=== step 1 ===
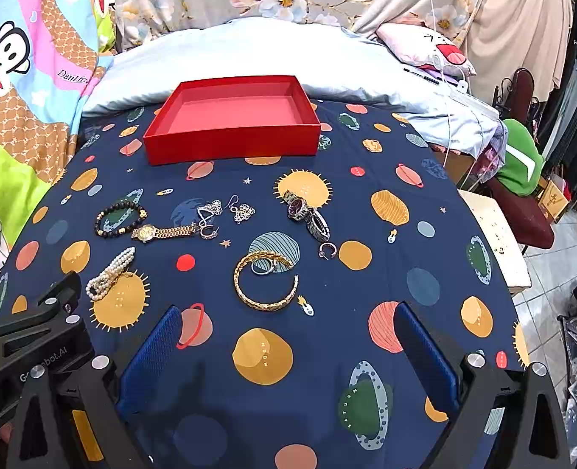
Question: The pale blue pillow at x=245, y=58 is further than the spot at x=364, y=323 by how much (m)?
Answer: 0.387

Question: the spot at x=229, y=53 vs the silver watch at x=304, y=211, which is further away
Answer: spot at x=229, y=53

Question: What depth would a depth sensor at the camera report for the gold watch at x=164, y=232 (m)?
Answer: 0.260

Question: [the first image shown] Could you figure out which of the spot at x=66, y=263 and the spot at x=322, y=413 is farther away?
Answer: spot at x=66, y=263

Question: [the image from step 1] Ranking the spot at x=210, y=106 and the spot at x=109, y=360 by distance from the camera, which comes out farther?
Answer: spot at x=210, y=106

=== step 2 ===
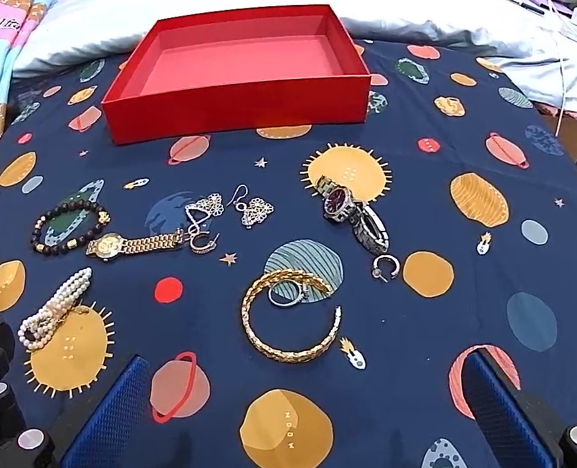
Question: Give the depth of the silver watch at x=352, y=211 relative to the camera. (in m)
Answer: 0.261

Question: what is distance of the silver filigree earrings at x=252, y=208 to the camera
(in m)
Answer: 0.277

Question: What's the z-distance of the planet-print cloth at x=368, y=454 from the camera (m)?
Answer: 0.167

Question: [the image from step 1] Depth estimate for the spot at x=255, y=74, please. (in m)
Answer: 0.507

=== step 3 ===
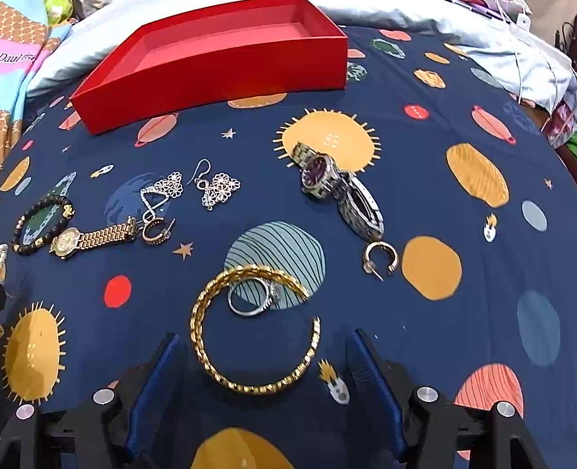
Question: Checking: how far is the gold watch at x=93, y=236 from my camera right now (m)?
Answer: 0.159

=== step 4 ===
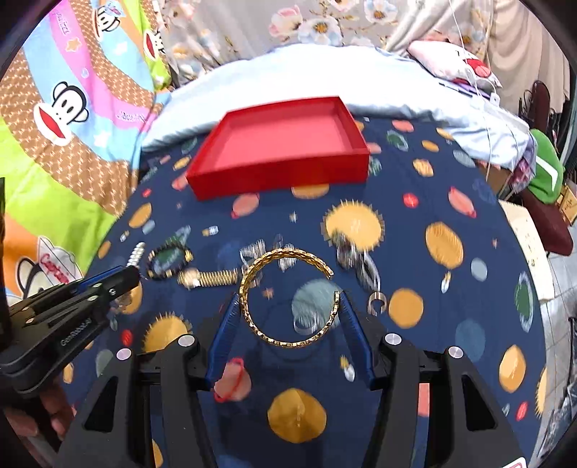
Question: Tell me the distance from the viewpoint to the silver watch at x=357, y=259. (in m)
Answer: 0.204

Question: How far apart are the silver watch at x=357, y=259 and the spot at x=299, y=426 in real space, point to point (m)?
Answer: 0.158

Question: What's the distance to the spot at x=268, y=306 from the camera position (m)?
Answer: 0.202

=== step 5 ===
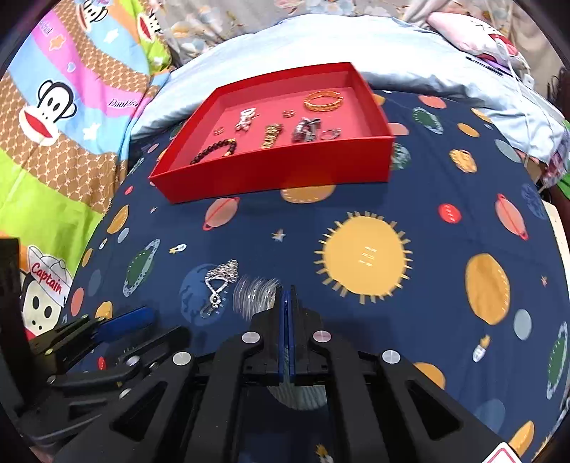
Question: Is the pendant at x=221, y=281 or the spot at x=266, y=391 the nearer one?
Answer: spot at x=266, y=391

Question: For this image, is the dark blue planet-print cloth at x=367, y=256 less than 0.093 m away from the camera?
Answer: no

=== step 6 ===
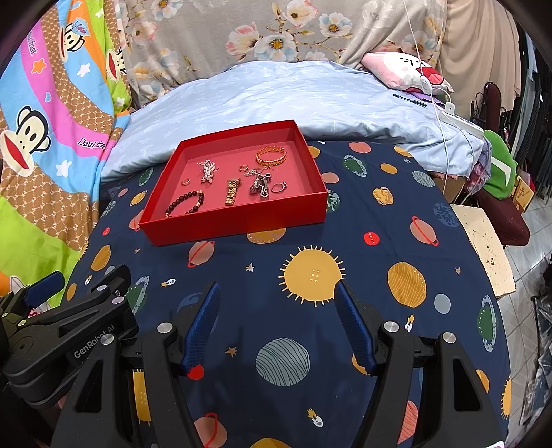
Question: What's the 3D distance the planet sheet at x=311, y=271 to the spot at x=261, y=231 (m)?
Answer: 0.083

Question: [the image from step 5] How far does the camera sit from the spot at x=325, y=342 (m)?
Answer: 0.075

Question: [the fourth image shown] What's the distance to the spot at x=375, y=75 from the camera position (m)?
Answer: 0.543

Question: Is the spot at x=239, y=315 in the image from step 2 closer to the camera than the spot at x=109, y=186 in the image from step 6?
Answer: yes

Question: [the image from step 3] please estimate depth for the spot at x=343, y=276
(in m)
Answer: 0.137

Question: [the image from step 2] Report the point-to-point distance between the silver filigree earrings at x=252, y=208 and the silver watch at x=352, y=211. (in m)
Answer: 0.071

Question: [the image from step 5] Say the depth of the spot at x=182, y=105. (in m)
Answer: 0.353

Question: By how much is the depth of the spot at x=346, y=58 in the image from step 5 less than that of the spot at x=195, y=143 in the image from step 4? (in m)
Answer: 0.145

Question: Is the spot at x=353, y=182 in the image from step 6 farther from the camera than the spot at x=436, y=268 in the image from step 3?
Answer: yes

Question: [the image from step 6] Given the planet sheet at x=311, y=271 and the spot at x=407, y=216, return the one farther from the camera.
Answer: spot at x=407, y=216

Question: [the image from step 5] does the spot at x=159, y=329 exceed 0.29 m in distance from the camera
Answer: no

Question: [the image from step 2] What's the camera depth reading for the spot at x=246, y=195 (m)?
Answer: 0.286

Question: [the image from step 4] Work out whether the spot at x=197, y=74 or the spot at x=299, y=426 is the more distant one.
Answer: spot at x=197, y=74

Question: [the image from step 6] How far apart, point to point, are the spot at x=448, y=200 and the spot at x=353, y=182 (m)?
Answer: 0.476

